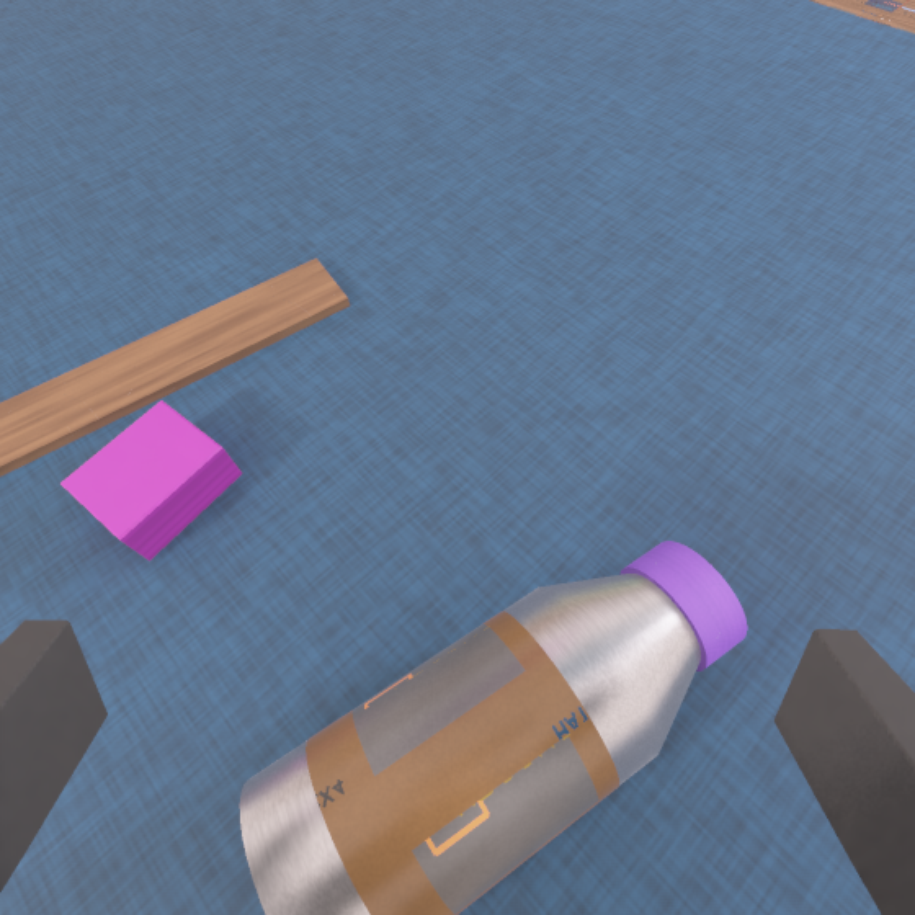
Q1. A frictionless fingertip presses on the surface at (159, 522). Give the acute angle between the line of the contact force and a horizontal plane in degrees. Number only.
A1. 0

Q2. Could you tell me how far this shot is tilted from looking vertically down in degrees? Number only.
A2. 30

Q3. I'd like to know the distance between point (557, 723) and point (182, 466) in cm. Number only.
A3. 13.5

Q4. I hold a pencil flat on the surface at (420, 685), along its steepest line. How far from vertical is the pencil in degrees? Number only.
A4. 43

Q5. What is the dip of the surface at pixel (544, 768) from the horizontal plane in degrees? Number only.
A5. 29

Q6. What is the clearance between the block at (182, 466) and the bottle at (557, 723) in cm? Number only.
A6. 8.1

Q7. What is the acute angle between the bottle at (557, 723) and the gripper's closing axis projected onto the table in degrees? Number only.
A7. 33

